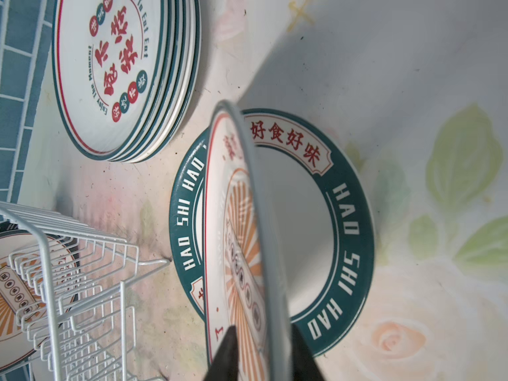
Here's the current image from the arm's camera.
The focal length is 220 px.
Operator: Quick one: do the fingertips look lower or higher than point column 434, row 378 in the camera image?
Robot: The fingertips are higher in the camera image.
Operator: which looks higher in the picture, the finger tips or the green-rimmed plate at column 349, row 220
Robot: The green-rimmed plate at column 349, row 220 is higher in the picture.
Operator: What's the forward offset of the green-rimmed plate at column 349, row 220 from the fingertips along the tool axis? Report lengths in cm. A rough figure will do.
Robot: Roughly 6 cm.
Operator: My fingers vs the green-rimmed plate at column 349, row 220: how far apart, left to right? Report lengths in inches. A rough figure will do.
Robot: For the green-rimmed plate at column 349, row 220: 2 in right.
